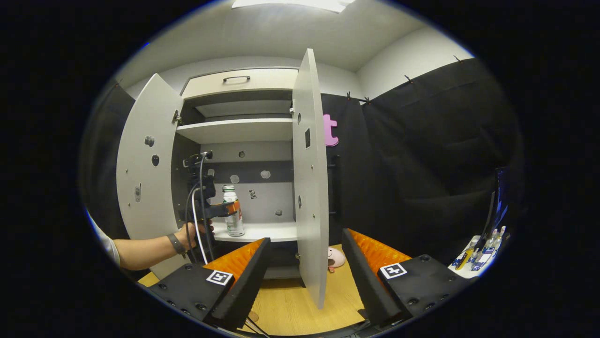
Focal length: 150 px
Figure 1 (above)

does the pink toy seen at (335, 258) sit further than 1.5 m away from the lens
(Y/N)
N

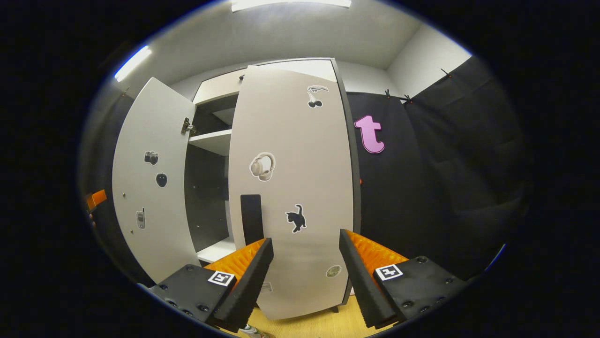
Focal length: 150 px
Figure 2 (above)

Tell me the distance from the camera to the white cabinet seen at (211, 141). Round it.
~0.43 m

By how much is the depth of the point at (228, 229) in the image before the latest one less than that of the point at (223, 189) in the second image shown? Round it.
0.15 m

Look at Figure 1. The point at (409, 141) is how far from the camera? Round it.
~0.78 m

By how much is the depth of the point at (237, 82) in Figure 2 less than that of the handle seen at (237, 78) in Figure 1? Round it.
0.07 m

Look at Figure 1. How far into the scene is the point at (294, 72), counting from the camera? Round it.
~0.51 m

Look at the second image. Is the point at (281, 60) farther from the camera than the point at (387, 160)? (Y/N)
N

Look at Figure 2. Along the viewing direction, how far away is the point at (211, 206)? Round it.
~0.53 m

